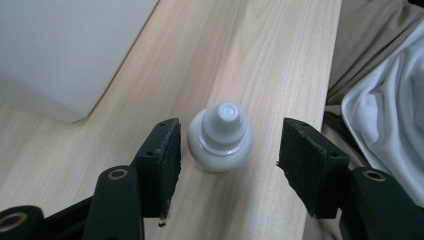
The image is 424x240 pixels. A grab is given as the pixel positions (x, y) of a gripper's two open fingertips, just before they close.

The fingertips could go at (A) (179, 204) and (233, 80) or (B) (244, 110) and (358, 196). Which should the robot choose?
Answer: A

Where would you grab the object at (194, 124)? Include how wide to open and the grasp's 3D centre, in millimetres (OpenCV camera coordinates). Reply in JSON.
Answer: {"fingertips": [[197, 181], [238, 99]], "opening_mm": 41, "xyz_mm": [3, 8, 96]}

